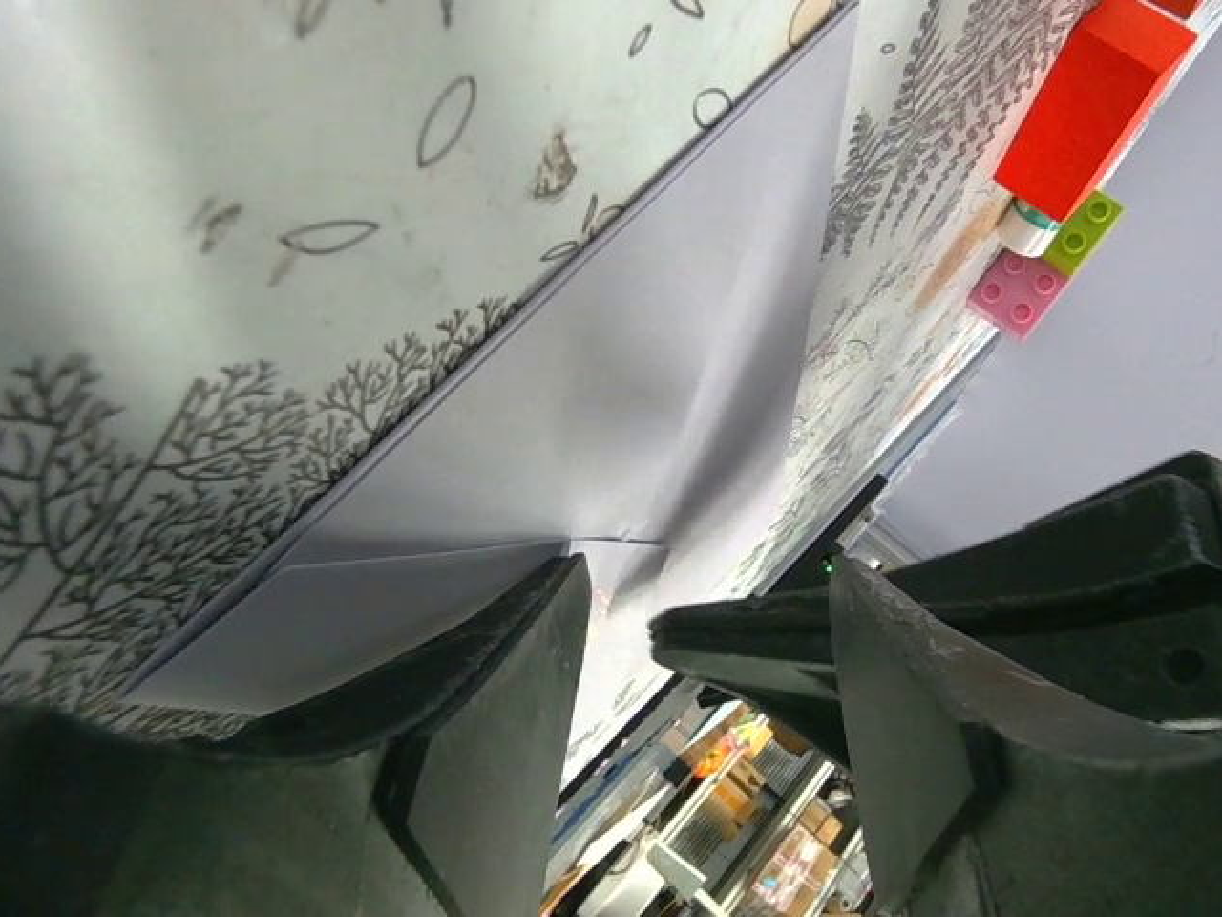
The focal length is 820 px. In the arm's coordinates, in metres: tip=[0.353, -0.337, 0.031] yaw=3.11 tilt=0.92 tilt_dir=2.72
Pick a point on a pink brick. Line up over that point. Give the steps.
Pink brick: pixel (1018, 287)
Where the gripper would land: (613, 501)
Gap right in the image: about 0.227 m
Gap up in the image: about -0.167 m (as if seen from straight overhead; perspective puts the point's pixel above the landing spot)
Image right, in the arm's axes = (cos(yaw), sin(yaw)) = (cos(3.11), sin(3.11)) = (-1.000, 0.032)
Image up, in the arm's axes = (-sin(yaw), cos(yaw)) = (-0.032, -1.000)
Move = gap right * image right + gap up * image up = 0.227 * (-1.000, 0.032) + (-0.167) * (-0.032, -1.000) = (-0.222, 0.174) m
Goal = tip + move = (0.353, -0.337) + (-0.222, 0.174) = (0.131, -0.163) m
Length of the move = sqrt((-0.222)^2 + 0.174^2) = 0.282 m
Lined up before moving (within 0.02 m)? 0.282 >= 0.02, so no
